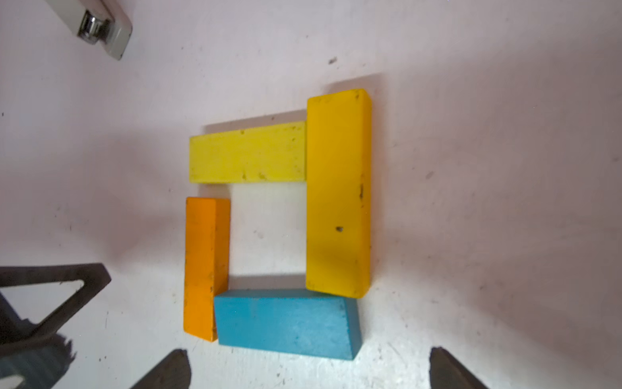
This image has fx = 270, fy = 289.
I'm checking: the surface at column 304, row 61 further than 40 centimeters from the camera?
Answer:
no
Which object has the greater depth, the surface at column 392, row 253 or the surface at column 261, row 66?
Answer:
the surface at column 261, row 66
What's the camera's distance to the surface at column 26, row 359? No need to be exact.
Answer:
~12 centimeters
